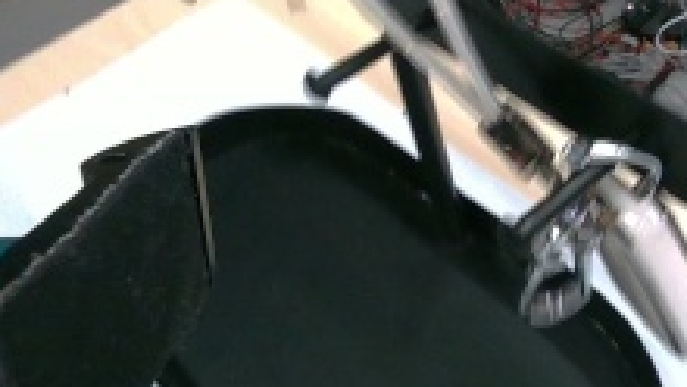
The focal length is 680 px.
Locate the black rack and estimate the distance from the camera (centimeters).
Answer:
(526, 54), 15.4 centimeters

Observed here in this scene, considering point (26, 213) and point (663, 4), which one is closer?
point (26, 213)

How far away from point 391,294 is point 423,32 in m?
0.177

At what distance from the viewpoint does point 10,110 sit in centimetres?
51.2

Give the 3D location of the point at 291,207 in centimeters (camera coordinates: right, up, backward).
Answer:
(-2.6, -0.7, -38.2)

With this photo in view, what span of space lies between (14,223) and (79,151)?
55 mm

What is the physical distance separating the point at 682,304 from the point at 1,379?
0.145 meters

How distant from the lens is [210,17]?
506 millimetres

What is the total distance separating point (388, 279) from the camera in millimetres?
343

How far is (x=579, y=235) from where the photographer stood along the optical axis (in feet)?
0.517

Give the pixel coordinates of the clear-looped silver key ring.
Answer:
(579,220)

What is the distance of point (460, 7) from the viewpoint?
0.168 metres

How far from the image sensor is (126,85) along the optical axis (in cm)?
47.6

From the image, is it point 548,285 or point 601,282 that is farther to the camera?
point 601,282

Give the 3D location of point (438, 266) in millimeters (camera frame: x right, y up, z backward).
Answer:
(48, -36, -339)

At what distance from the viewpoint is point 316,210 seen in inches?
14.85

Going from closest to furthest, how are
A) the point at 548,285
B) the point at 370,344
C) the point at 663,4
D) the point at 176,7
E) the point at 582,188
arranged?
the point at 582,188 < the point at 548,285 < the point at 370,344 < the point at 176,7 < the point at 663,4

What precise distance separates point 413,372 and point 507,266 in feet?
0.219

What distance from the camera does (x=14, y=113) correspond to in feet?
1.673
